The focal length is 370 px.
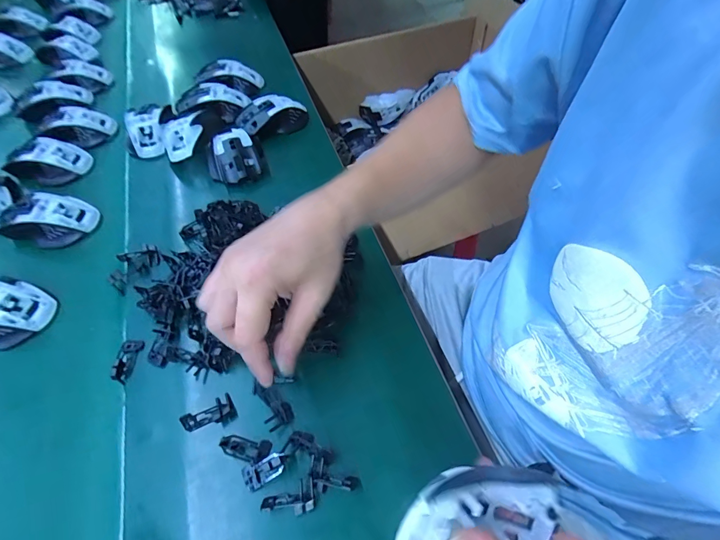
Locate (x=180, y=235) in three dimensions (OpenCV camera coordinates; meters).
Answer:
(-0.221, -0.043, 0.454)

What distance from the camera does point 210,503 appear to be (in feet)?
1.00

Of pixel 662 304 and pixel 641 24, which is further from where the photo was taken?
pixel 662 304

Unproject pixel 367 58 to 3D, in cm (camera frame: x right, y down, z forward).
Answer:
(1.7, -50.1, 87.2)

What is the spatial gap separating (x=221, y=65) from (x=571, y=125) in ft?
1.96

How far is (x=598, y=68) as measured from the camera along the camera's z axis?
228 mm

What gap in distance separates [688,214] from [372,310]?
283 mm

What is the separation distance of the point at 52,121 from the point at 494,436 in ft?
2.56

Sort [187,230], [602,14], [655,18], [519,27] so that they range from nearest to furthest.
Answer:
[655,18] → [602,14] → [519,27] → [187,230]

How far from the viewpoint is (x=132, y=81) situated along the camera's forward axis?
0.70 meters

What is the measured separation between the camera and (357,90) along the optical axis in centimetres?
94.7

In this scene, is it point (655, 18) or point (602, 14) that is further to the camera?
point (602, 14)

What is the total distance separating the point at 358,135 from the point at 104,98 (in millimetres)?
512

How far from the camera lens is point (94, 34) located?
82.0cm

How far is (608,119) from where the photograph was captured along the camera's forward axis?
0.754ft

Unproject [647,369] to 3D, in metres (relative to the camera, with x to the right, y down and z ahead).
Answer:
(0.187, 0.065, 0.240)

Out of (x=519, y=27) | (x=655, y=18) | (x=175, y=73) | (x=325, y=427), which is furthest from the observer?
(x=175, y=73)

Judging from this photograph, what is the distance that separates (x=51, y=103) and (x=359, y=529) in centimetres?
79.7

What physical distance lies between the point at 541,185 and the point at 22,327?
1.757 feet

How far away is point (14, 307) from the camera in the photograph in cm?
40.2

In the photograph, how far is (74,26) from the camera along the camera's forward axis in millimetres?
810

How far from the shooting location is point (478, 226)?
2.082ft

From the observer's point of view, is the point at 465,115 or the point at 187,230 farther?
the point at 187,230
